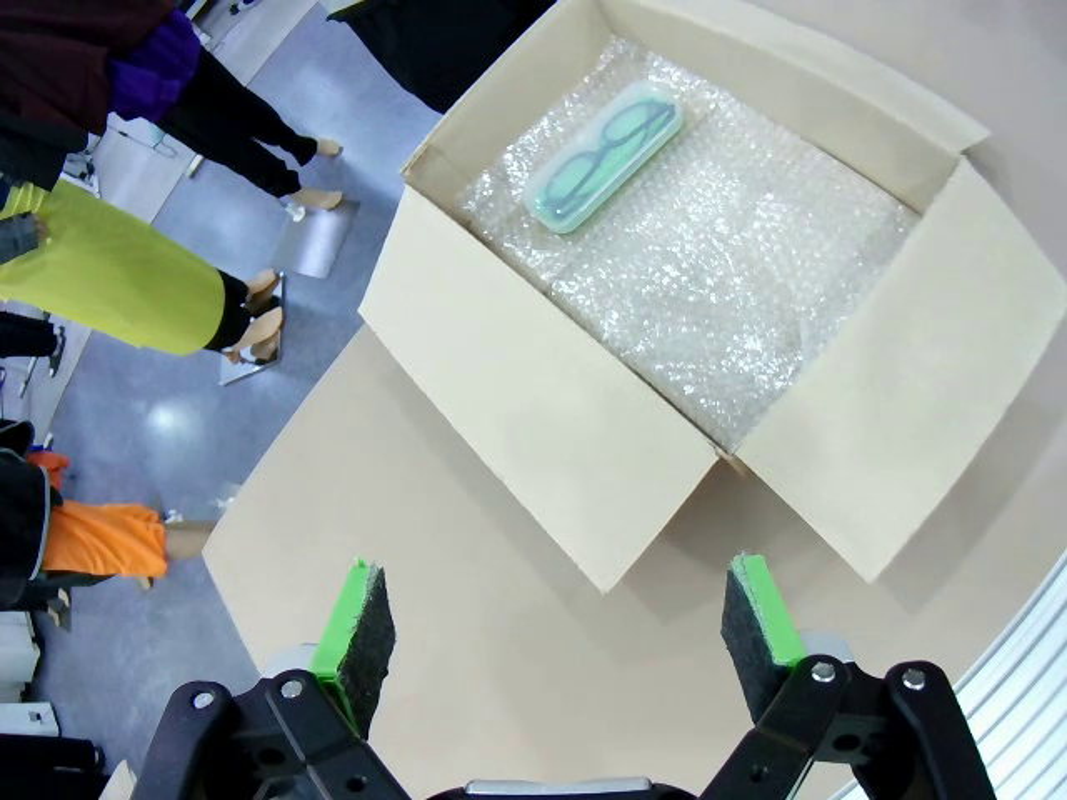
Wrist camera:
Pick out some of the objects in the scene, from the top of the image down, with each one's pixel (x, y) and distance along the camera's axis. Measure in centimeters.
- eyeglasses: [626, 139], 47.7 cm
- clear bubble wrap: [726, 265], 44.1 cm
- open cardboard box: [871, 437], 30.4 cm

